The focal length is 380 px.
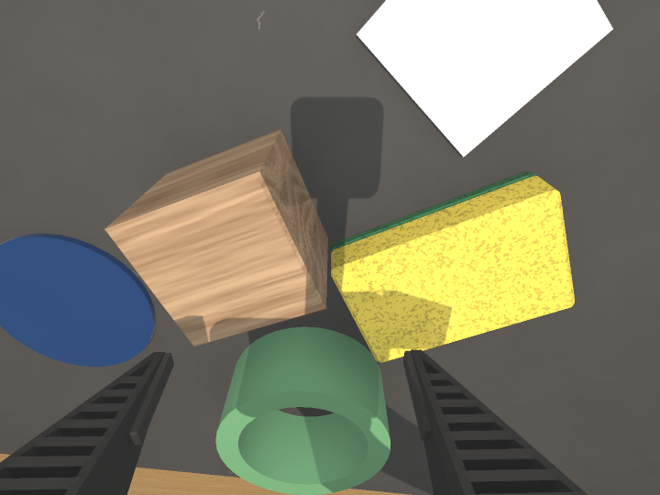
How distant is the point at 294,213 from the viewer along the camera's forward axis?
15.0cm

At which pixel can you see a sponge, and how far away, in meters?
[457, 268], 0.180 meters

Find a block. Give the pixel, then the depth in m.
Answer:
(229, 242), 0.135 m

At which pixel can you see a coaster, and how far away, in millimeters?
(72, 301), 222 millimeters

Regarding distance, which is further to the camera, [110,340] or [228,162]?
[110,340]

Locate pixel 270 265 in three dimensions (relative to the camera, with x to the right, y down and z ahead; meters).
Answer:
(-0.022, 0.007, 0.140)

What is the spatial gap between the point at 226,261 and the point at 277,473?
0.172 metres

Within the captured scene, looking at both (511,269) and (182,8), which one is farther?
(511,269)

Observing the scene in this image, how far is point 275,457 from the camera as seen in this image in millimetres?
248

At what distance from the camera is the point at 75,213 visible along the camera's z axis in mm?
197

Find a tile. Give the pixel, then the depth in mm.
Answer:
(479,55), 155 mm

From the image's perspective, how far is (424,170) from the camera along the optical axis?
0.184 metres

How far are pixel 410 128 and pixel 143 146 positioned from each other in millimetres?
126

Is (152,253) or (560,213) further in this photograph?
(560,213)

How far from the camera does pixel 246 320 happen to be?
0.153 meters

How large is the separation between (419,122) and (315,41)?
0.187 feet

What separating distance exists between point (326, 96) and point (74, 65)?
109 millimetres

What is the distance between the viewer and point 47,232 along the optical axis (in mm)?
203

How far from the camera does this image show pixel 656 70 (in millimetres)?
161

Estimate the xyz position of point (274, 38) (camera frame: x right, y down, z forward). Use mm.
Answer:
(-23, -86, 156)

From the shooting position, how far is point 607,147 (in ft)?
0.582
